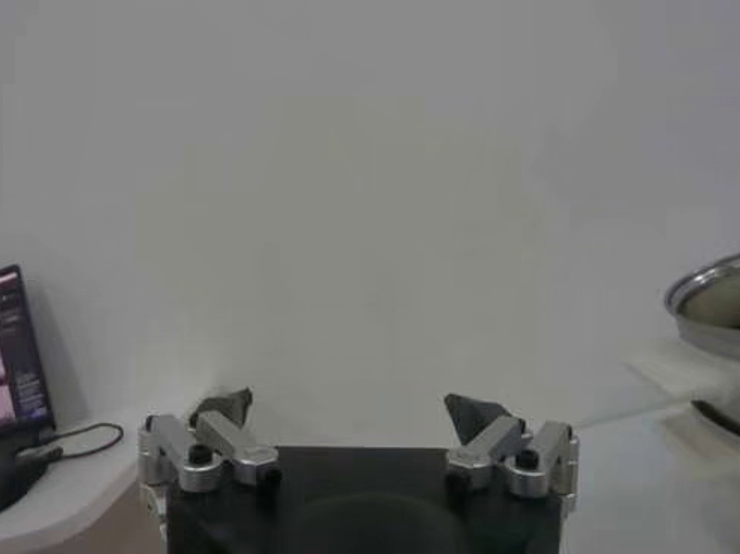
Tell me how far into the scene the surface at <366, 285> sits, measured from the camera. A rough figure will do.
68cm.
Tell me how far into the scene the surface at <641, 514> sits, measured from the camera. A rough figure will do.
50cm.
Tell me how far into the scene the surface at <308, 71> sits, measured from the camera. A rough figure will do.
66cm.
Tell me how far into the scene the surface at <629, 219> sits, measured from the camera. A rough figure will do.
65cm.
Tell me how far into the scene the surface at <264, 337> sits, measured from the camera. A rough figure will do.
70cm.
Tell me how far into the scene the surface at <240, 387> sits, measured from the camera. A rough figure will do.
71cm.
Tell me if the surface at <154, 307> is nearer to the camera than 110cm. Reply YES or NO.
YES.
